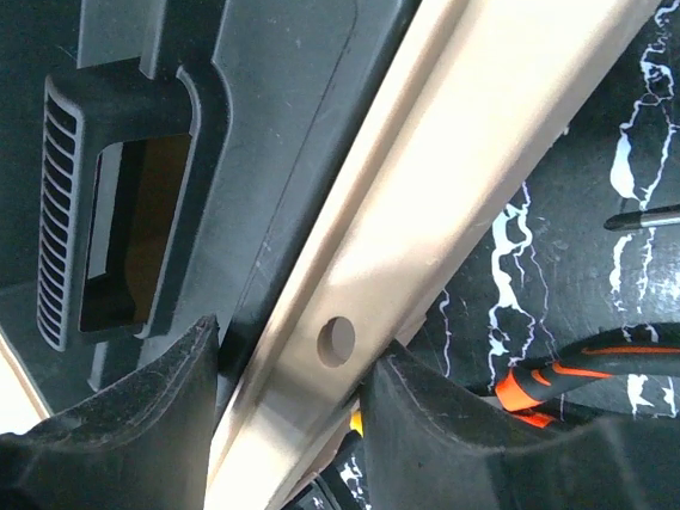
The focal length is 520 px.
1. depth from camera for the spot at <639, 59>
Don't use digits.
Twenty-one centimetres.
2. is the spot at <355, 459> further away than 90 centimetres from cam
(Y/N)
N.
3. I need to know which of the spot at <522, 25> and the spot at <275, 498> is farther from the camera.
The spot at <275, 498>.
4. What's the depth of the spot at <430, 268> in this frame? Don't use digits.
Ten centimetres.
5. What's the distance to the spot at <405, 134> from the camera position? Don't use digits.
Ten centimetres.
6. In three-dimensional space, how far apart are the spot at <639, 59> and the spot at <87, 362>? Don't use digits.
Thirty-one centimetres.
